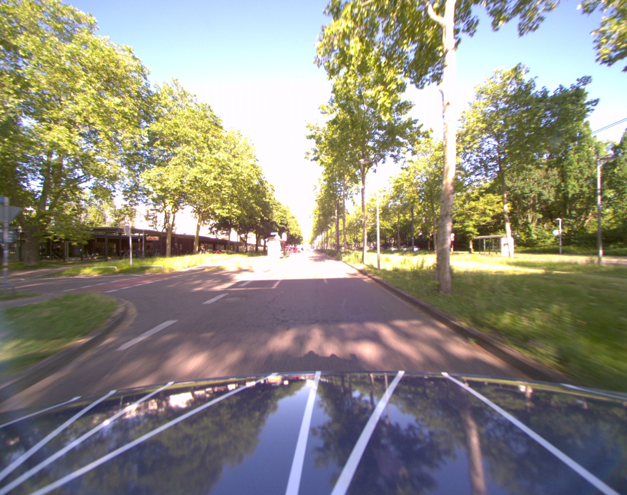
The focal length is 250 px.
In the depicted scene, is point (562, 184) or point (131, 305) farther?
point (562, 184)

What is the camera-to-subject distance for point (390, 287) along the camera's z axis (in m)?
8.49

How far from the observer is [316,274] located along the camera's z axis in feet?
46.0

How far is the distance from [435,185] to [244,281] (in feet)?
85.5

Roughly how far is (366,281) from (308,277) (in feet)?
10.5

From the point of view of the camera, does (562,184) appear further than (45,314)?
Yes

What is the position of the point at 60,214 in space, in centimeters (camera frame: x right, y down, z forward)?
(-2006, -262, 1991)

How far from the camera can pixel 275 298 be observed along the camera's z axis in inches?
312

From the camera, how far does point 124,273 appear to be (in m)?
16.6

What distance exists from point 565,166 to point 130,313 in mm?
52377

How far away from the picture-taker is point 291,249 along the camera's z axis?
47129mm

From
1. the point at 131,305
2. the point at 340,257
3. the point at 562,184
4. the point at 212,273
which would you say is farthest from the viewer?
the point at 562,184

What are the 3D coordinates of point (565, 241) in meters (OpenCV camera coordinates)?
(36.04, -0.80, 34.33)

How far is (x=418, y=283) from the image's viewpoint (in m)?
9.11

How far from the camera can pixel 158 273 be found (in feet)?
55.5

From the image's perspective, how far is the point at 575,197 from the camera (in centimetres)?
3365

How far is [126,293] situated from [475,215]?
42116 mm

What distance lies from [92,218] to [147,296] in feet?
187

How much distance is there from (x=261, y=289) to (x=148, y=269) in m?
12.1

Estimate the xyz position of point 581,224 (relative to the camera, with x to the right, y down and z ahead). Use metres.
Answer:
(37.01, -3.21, 33.16)

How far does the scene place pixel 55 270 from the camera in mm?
19979

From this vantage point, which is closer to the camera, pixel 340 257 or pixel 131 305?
pixel 131 305

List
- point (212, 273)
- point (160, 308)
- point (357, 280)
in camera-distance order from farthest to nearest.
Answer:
point (212, 273) → point (357, 280) → point (160, 308)
